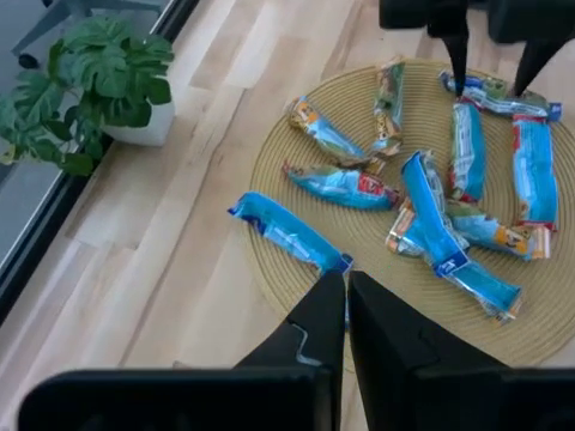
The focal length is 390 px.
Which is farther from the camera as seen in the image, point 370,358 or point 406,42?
point 406,42

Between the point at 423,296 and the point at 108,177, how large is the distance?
363 mm

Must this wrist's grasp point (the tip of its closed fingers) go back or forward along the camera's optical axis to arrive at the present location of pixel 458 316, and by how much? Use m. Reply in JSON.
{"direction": "forward", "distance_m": 0.229}

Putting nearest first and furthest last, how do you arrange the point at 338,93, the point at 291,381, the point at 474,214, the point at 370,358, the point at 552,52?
1. the point at 291,381
2. the point at 370,358
3. the point at 552,52
4. the point at 474,214
5. the point at 338,93

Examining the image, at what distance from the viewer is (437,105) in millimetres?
430

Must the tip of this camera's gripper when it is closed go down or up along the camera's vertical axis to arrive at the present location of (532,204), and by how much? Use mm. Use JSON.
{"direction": "up", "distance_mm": 31}

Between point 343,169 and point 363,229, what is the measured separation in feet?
0.215

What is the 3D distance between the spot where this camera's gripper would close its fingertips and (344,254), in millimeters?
261

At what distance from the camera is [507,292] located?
1.052 feet

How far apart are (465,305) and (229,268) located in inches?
8.87

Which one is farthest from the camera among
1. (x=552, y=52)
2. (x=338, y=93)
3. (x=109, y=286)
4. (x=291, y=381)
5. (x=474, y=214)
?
(x=338, y=93)

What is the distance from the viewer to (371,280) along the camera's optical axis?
0.310ft

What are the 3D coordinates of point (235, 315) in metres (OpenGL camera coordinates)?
(-0.049, -0.094, -0.368)

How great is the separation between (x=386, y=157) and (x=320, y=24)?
225 mm

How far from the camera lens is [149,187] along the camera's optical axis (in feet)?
1.442

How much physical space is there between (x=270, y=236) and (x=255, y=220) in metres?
0.021

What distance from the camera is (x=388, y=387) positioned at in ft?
0.219

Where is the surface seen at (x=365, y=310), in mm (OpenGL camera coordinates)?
(17, -20, -82)

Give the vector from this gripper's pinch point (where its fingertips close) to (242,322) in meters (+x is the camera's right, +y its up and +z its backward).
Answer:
(-0.058, -0.080, -0.256)

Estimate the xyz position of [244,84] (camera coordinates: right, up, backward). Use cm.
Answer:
(-5.2, 16.2, -48.3)

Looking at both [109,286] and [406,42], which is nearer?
[109,286]

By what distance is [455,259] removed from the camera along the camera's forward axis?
31.7 cm

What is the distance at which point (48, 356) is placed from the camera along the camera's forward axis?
1.236ft

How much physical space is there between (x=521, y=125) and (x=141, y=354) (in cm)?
43.8

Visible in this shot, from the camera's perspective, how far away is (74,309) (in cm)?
39.3

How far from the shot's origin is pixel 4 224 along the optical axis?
144.8 cm

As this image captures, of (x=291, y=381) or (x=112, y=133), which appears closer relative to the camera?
(x=291, y=381)
